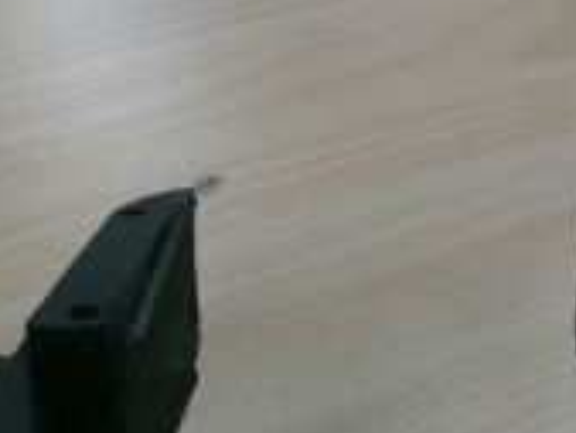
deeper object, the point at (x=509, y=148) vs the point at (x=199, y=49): point at (x=199, y=49)
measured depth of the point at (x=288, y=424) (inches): 5
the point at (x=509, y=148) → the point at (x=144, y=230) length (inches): 4
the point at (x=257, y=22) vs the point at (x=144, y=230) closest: point at (x=144, y=230)
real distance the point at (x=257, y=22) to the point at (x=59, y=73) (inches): 2
